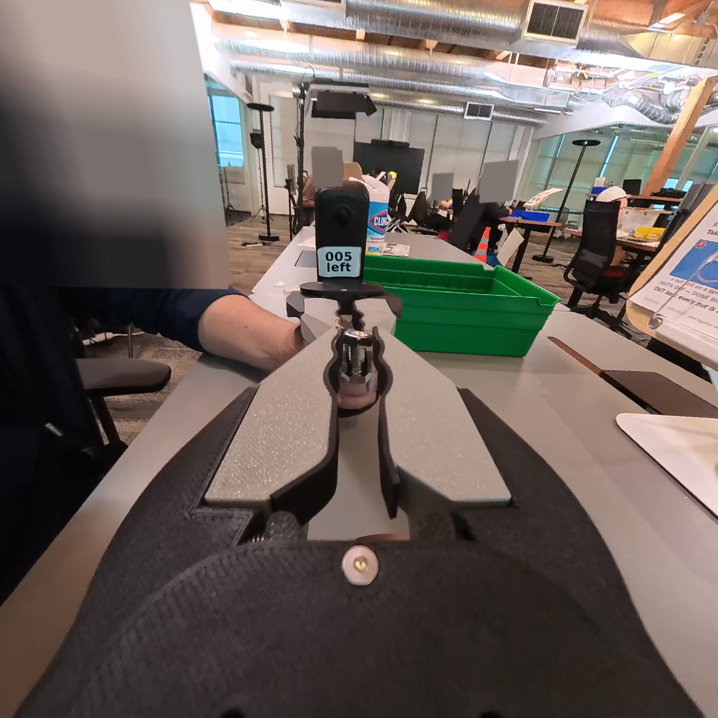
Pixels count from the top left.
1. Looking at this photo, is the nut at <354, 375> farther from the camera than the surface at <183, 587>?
yep
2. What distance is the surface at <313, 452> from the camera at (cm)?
I'd estimate 7.4 centimeters.
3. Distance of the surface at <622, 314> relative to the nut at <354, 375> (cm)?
Looks like 257.5 centimeters.
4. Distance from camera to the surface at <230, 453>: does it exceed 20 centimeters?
nope
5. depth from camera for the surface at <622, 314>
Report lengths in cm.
Maybe 200.9 centimeters.
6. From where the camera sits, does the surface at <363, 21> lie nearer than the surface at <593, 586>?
nope
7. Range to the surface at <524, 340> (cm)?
Depth: 46.4 centimeters.
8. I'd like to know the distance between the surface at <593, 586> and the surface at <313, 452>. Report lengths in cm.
Around 5.8 centimeters, point to point.
